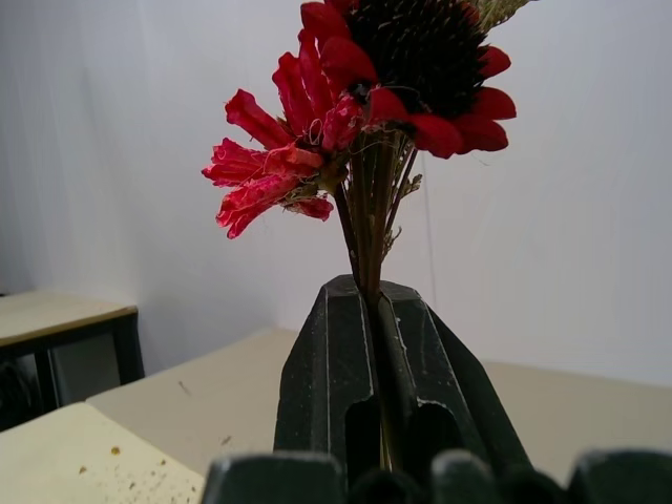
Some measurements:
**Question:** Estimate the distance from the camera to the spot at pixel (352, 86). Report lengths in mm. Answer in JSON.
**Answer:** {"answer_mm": 84}

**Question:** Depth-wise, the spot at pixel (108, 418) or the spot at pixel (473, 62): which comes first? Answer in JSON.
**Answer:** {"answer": "spot at pixel (473, 62)"}

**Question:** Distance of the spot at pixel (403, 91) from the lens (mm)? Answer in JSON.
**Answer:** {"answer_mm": 83}

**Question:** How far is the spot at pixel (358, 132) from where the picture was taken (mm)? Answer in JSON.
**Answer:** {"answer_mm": 84}

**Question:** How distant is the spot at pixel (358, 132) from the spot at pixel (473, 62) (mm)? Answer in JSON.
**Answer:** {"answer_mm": 30}

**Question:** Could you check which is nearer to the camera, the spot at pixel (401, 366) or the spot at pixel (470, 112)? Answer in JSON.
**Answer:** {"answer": "spot at pixel (401, 366)"}

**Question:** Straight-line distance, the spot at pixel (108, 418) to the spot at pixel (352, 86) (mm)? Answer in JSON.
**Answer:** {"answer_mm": 666}

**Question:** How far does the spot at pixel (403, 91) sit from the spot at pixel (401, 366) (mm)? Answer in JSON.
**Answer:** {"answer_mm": 54}

